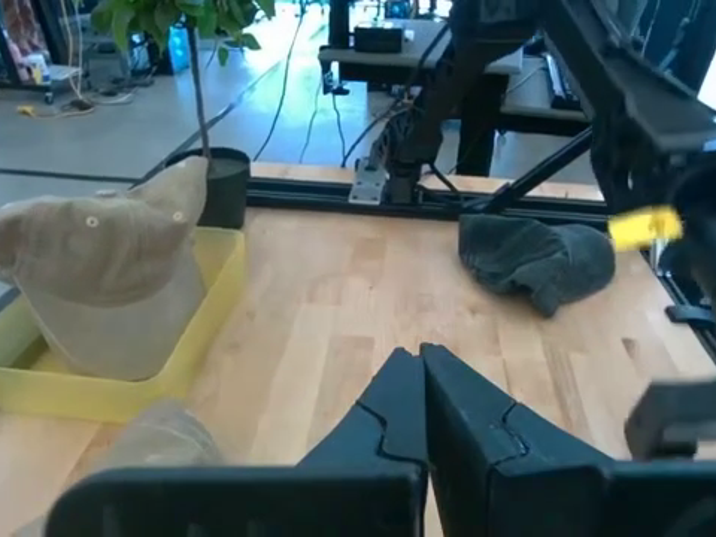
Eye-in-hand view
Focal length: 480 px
- How far is the spot at (x=692, y=370) from where the picture was taken?
[A] 0.51 metres [B] 1.07 metres [C] 0.74 metres
- [A]
- Are the camera and the spot at (x=713, y=340) separated by more than 1 metre?
[A] No [B] Yes
- [A]
- Pick the nearer of the spot at (x=61, y=391) and the spot at (x=558, y=287).
[A] the spot at (x=558, y=287) [B] the spot at (x=61, y=391)
- [B]
- Find the distance between the spot at (x=133, y=87) and the camera.
[A] 20.07 metres [B] 4.45 metres [C] 2.10 metres [D] 9.45 metres
- [B]
- What is the direct line distance between the spot at (x=133, y=87) and the spot at (x=558, y=287)?
[A] 9.13 metres [B] 17.38 metres [C] 2.52 metres [D] 4.80 metres
- [D]
